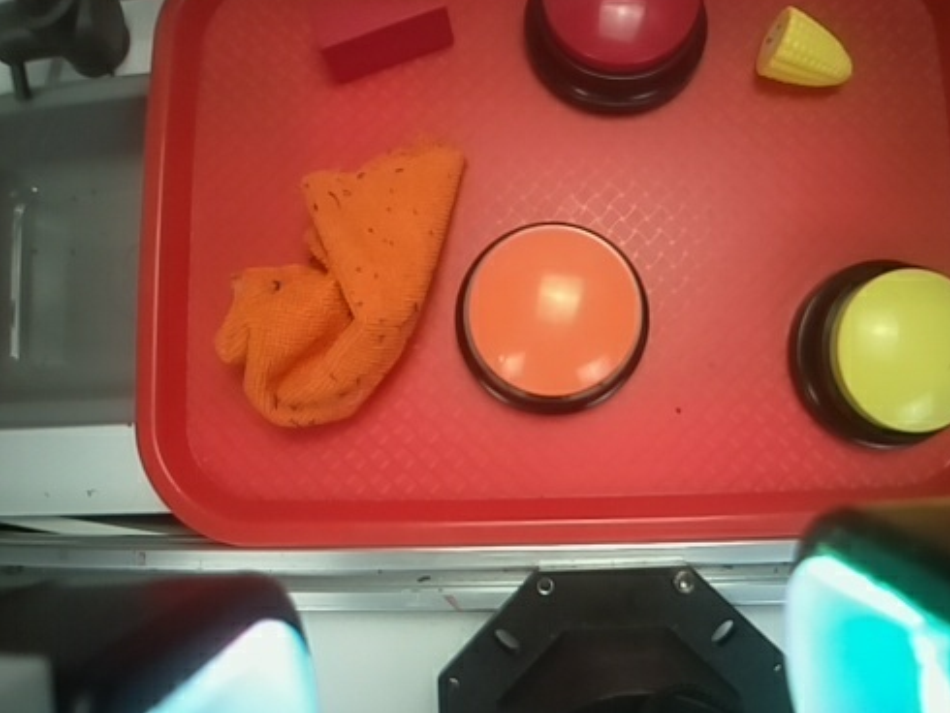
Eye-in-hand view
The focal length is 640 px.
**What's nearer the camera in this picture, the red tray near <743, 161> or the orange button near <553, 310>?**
the orange button

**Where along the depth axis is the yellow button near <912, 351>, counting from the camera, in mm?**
262 mm

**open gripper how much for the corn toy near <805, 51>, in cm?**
3.1 cm

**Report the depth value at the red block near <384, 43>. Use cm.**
29.4 cm

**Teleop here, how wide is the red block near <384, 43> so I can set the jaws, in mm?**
30 mm

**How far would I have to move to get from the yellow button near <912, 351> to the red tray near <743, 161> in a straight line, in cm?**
12.0 cm

